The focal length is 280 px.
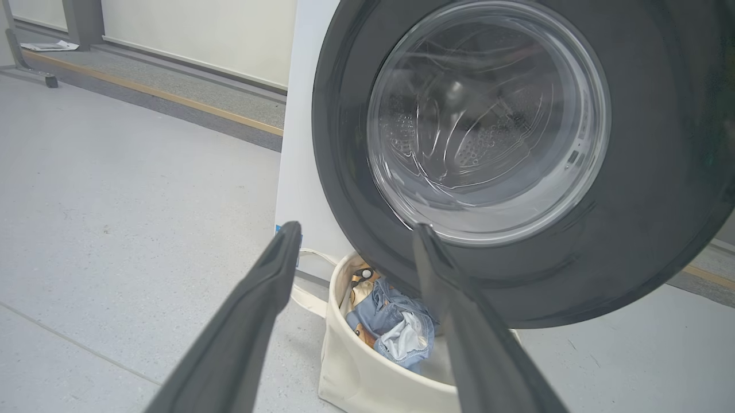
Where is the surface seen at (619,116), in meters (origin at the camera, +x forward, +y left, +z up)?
(0.358, -0.336, 0.111)

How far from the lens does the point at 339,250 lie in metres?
0.64

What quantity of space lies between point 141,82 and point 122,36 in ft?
1.79

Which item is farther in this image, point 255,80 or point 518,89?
point 255,80

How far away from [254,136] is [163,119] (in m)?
0.49

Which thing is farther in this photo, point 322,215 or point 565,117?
point 322,215

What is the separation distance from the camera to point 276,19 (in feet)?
4.24

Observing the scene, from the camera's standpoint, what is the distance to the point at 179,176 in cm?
99.4

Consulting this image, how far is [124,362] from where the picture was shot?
483 millimetres

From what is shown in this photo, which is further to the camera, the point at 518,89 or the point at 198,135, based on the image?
the point at 198,135

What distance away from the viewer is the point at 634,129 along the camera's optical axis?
1.166 ft

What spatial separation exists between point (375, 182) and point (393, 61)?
7.95 inches

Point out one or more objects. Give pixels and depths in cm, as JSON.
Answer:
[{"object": "wooden skirting strip", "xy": [185, 102], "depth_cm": 131.5}]

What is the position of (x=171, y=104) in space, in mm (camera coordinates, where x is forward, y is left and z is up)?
(1377, 988, 479)

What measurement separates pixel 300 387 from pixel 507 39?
679mm

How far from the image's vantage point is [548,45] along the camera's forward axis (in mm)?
369

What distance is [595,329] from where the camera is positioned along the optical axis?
0.80 metres

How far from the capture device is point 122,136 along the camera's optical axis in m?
1.13
